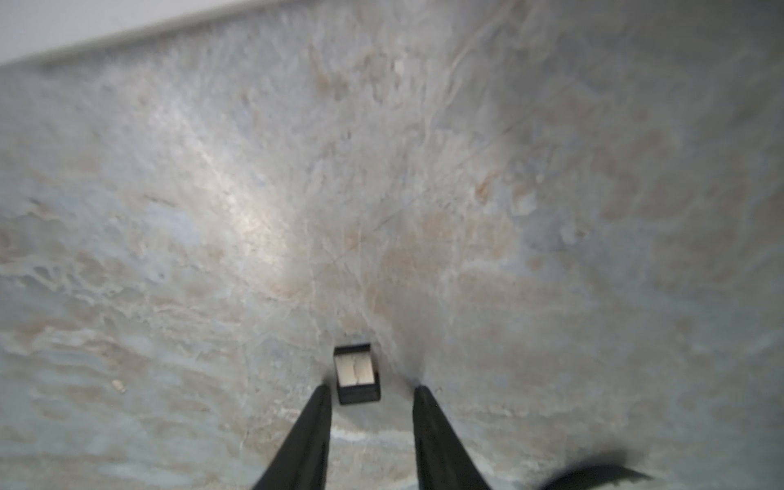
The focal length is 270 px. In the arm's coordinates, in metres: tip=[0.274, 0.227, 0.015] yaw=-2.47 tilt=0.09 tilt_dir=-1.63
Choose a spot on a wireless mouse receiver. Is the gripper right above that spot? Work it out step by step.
Wireless mouse receiver: at (356, 374)
Spot straight below the gripper: (376, 401)
Offset right in the image ≈ -0.006 m
Offset up in the image ≈ 0.011 m
Image right, in the arm's axes = (cos(yaw), sin(yaw)) = (cos(-2.47), sin(-2.47)) = (-0.783, -0.622)
Image up, in the arm's axes = (-sin(yaw), cos(yaw)) = (0.622, -0.783)
Move = offset right · image right + offset up · image up = -0.006 · (-0.783, -0.622) + 0.011 · (0.622, -0.783) = (0.012, -0.005) m
New position = tip + move = (0.274, 0.227) + (0.012, -0.005) = (0.286, 0.222) m
Distance to move = √(0.012² + (-0.005)²) = 0.013 m
Lined up (within 0.02 m)? 0.013 < 0.02, so yes
